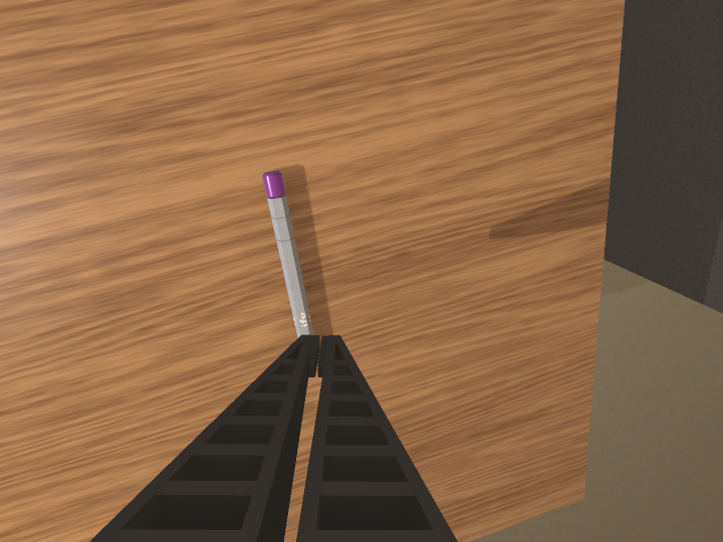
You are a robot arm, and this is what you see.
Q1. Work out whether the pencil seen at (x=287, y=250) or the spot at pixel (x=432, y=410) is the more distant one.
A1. spot at pixel (x=432, y=410)

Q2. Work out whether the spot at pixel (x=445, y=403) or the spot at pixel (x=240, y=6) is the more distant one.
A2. spot at pixel (x=445, y=403)

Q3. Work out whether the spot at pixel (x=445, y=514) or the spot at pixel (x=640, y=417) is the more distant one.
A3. spot at pixel (x=640, y=417)

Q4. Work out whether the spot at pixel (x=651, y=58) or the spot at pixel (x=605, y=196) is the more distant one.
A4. spot at pixel (x=651, y=58)

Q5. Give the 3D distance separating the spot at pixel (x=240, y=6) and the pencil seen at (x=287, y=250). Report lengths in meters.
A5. 0.096

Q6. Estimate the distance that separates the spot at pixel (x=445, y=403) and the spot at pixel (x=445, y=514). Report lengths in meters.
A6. 0.111

